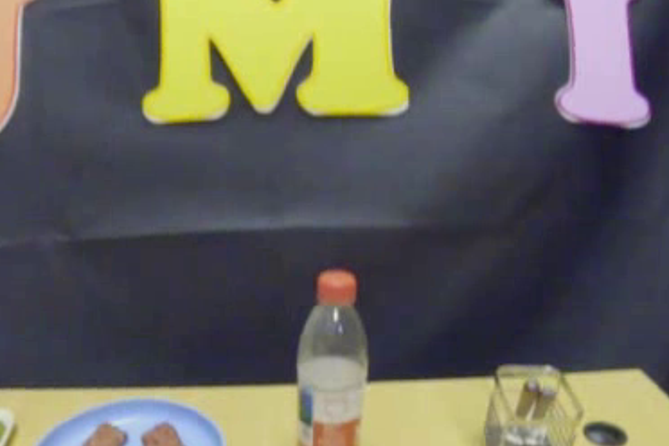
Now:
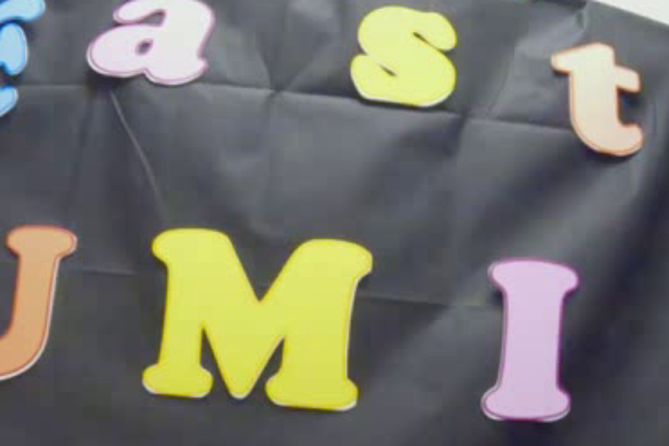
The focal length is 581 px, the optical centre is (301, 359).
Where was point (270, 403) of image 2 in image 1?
[305, 114]
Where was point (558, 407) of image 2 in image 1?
[639, 113]
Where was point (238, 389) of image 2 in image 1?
[263, 102]
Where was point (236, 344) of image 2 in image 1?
[254, 51]
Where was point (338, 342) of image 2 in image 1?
[379, 37]
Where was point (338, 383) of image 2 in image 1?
[385, 83]
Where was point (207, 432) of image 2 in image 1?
[231, 160]
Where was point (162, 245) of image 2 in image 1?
out of view
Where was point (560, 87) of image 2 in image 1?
out of view
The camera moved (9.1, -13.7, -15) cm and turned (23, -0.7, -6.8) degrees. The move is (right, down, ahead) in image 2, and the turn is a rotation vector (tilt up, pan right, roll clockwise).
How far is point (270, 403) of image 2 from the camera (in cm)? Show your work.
Match in image 1: (305, 114)
Lens distortion: too large to triangulate
Depth by eye ≈ 96.1 cm
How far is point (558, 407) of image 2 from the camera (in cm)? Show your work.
Match in image 1: (639, 113)
Lens distortion: too large to triangulate
Depth by eye ≈ 93.2 cm
